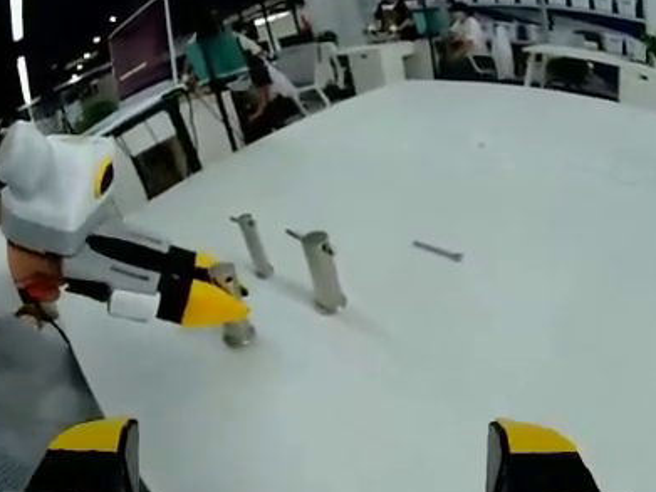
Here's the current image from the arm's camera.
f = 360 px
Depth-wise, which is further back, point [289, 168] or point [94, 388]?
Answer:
point [289, 168]
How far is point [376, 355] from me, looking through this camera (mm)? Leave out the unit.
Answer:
234
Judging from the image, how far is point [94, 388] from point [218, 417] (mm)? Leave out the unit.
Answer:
135
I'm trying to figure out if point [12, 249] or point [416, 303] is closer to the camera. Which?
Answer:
point [12, 249]
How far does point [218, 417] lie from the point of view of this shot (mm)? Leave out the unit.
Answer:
210
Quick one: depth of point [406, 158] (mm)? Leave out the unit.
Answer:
514
